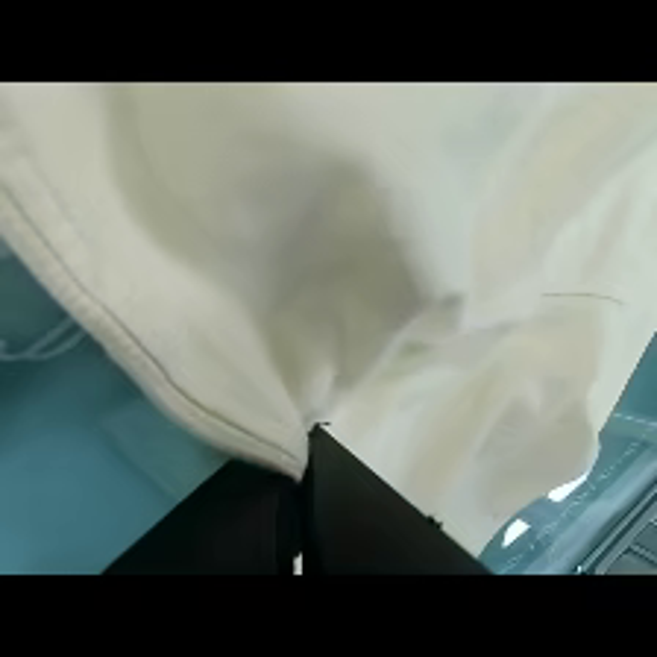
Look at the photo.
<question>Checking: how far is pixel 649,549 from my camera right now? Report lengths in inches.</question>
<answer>It's roughly 18.9 inches from the lens.</answer>
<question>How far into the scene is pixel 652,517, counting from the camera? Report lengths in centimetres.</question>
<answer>It's about 49.5 centimetres away.</answer>
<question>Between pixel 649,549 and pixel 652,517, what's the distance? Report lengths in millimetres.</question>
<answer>Roughly 26 millimetres in a straight line.</answer>
